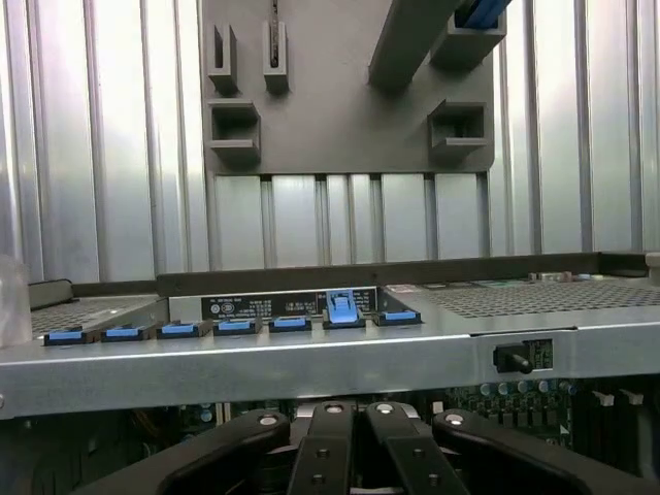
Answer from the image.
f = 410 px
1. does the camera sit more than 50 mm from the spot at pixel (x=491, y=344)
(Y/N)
Y
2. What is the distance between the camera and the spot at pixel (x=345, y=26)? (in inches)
Roughly 11.4 in from the viewpoint.
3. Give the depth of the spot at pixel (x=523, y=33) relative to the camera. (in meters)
Around 0.303 m.
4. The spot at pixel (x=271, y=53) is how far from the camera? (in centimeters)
Roughly 26.9 cm from the viewpoint.
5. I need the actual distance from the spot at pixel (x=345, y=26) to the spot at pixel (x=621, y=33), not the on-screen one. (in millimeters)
Looks like 210 mm.
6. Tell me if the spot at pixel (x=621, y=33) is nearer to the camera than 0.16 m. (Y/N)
N
